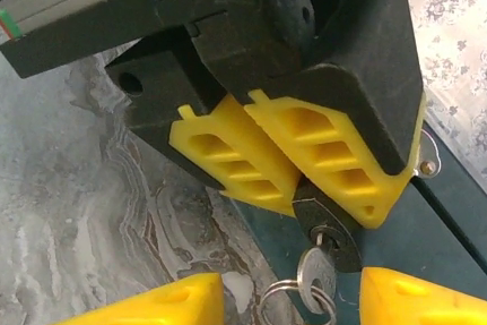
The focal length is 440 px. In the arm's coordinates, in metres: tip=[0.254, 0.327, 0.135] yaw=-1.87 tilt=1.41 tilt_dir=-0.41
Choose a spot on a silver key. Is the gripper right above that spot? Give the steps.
Silver key: at (315, 271)
Going straight down, the gripper lands: below the image
Gap right in the image ~ 0.014 m
Gap up in the image ~ 0.016 m
Image right, in the arm's axes = (cos(yaw), sin(yaw)) = (cos(-1.87), sin(-1.87)) = (-0.295, -0.956)
Image up, in the arm's axes = (-sin(yaw), cos(yaw)) = (0.956, -0.295)
Move = gap right * image right + gap up * image up = 0.014 * (-0.295, -0.956) + 0.016 * (0.956, -0.295) = (0.011, -0.018) m
New position = tip + move = (0.254, 0.327) + (0.011, -0.018) = (0.265, 0.309) m
Length of the move = sqrt(0.011**2 + (-0.018)**2) = 0.021 m
Lined up (within 0.02 m)? 0.021 >= 0.02, so no
